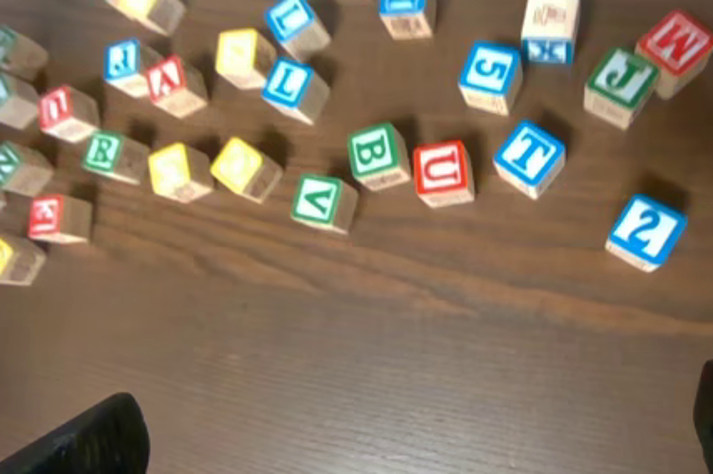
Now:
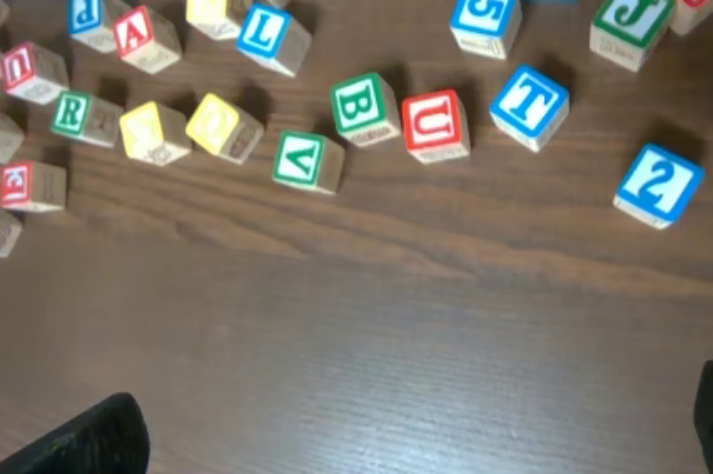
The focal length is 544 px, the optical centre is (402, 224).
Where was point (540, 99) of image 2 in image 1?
[539, 151]
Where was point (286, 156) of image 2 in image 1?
[304, 196]
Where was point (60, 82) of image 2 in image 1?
[92, 123]
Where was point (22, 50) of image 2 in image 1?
[59, 93]
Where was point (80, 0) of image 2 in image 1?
[117, 49]
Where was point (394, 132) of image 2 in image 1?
[405, 178]
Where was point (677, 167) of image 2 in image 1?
[662, 216]
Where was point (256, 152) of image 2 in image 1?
[274, 193]
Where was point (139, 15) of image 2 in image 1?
[172, 65]
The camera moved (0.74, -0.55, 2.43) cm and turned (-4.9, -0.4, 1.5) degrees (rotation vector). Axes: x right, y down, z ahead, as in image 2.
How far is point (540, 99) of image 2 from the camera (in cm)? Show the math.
Match in image 1: (539, 151)
Lens distortion: small
Corrected for the turn = (539, 151) rotated by (4.9, 0.4, -1.5) degrees = (543, 99)
Disparity in x = 543 - 540 = 3 px, too small to triangulate
Estimated depth: about 27.5 cm
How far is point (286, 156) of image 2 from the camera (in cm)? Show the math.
Match in image 1: (304, 196)
Lens distortion: small
Corrected for the turn = (304, 196) rotated by (4.9, 0.4, -1.5) degrees = (306, 152)
Disparity in x = 306 - 286 = 20 px
Pixels from centre = 306 - 402 = -96 px
Depth = (focal length * move right - pixels from centre * move ahead) / disparity = (544 * 0.74 - (-96) * 2.43) / 20 = (402.56 - (-233.28)) / 20 = 635.84 / 20 = 31.8 cm
